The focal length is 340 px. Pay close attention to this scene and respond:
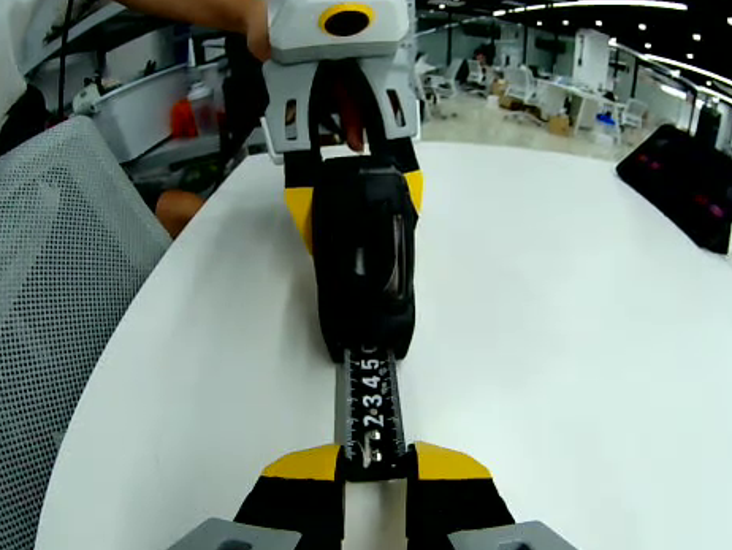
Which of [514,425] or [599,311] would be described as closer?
[514,425]

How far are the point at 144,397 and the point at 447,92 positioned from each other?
16.485 feet

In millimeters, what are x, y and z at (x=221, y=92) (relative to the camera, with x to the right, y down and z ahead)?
(-471, -586, 893)

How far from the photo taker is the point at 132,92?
72.4 cm

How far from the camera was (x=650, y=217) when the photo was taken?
0.986 ft

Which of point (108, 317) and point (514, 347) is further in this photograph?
point (108, 317)

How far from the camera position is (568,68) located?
399.2 cm

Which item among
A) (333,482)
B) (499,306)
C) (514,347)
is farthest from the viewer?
(499,306)

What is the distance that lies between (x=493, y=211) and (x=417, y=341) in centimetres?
17.5

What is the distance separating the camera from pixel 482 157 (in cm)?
42.2

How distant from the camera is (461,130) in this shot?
2928 mm

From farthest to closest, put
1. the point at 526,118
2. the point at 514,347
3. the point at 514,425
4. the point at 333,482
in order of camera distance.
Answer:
the point at 526,118 → the point at 514,347 → the point at 514,425 → the point at 333,482

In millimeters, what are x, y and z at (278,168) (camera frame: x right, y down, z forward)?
(-111, -134, 398)

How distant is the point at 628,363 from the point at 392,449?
14.9 cm

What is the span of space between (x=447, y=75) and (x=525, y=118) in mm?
1490

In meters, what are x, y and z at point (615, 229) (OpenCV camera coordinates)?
(0.254, -0.048, 0.271)

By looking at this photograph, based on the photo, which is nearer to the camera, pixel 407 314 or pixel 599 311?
pixel 407 314

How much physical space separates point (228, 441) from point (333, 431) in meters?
0.05

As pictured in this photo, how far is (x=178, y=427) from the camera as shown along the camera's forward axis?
0.13 meters

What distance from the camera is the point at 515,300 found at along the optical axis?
0.20 metres

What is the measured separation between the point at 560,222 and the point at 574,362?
0.17 meters

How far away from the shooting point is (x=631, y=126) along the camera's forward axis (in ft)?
10.79

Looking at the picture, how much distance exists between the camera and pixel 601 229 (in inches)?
10.64
